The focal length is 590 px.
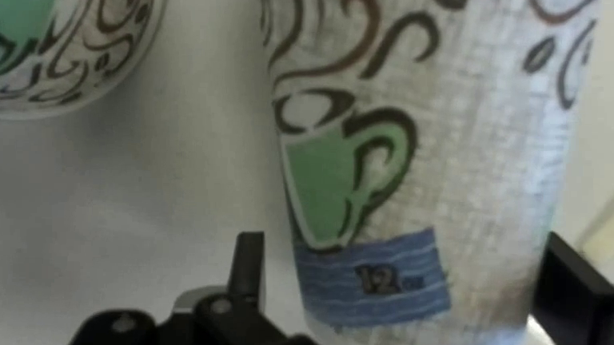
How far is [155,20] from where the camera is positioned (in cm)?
17.2

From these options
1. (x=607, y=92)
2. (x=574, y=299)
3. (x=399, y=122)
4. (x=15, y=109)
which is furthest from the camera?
(x=607, y=92)

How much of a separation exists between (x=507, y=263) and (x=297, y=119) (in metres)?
0.055

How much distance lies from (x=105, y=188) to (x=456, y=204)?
110 millimetres

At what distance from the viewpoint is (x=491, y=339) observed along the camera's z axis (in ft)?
0.443

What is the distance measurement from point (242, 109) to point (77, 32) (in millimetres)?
58

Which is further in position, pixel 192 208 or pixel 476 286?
pixel 192 208

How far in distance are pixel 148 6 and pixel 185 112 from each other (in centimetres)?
3.2

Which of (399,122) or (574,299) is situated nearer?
(399,122)

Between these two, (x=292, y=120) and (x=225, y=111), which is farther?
(x=225, y=111)

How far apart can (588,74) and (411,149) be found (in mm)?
102

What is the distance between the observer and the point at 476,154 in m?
0.111

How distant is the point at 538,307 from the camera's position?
6.22 inches

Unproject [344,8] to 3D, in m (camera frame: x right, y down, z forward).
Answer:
(0.006, -0.028, 0.100)

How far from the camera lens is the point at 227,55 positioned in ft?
0.576

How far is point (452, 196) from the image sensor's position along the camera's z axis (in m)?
0.115

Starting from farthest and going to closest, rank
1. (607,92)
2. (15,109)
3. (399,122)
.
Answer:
(607,92) > (15,109) > (399,122)

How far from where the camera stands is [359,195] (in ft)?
0.387

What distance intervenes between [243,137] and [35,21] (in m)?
0.077

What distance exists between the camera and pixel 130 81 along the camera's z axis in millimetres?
175

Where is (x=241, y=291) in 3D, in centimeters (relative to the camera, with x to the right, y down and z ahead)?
(-1.4, 2.6, 12.7)

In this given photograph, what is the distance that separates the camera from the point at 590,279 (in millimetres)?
134

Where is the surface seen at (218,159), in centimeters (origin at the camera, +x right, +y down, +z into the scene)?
(-2.7, -0.4, 17.9)
